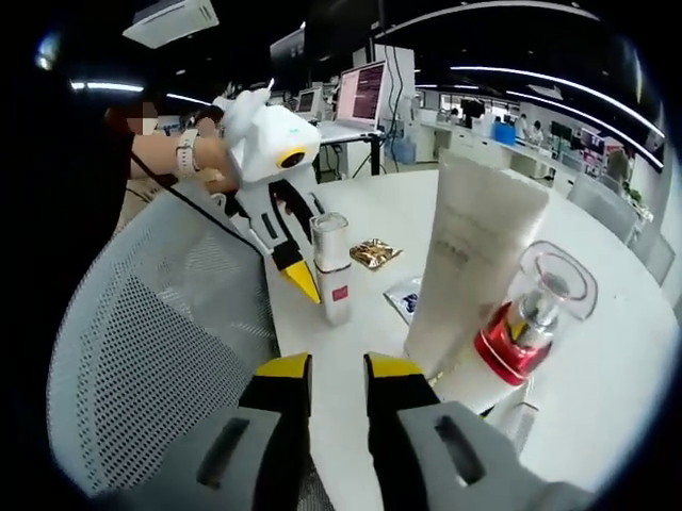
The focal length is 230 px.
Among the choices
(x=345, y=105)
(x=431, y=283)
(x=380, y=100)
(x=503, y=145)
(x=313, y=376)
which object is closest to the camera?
(x=431, y=283)

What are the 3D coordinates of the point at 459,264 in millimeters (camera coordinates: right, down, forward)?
(59, 5, 98)

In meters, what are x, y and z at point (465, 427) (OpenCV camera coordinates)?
(0.034, 0.047, 0.040)

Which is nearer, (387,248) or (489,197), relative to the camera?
(489,197)

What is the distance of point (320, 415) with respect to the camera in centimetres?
15.6

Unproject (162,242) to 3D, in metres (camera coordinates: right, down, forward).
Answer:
(-0.174, -0.013, 0.172)

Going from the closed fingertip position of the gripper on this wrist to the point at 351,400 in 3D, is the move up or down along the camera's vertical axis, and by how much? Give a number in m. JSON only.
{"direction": "down", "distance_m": 0.072}

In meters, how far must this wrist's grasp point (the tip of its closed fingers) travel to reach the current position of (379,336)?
0.103

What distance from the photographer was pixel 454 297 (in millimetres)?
104

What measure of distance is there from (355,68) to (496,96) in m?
5.563

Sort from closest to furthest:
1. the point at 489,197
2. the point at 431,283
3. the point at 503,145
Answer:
the point at 489,197, the point at 431,283, the point at 503,145

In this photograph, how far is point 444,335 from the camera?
4.51 inches

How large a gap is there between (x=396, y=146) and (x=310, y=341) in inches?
147.09

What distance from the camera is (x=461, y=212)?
9.1cm

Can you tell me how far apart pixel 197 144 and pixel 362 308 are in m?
0.270

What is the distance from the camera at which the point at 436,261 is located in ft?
0.369

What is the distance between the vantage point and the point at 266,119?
0.144 metres

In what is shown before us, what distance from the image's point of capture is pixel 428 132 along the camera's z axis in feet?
10.224

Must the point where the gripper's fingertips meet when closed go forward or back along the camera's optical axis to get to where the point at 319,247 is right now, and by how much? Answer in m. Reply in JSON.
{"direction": "forward", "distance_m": 0.056}

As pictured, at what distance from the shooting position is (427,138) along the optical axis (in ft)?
10.434

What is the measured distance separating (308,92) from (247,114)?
1.588 meters

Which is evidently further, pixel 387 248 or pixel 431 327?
pixel 387 248

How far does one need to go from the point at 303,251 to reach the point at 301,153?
0.202 m

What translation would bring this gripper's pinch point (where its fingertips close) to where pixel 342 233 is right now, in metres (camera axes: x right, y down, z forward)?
(-0.008, -0.072, 0.051)

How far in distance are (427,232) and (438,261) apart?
0.939 ft

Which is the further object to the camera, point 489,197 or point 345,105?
point 345,105

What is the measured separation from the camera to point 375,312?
24.8cm
